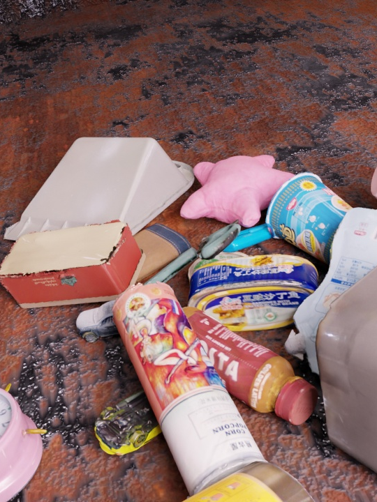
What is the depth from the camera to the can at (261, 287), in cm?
71.8
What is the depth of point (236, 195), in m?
0.882
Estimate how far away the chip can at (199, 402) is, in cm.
58.4
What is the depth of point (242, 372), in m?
0.611
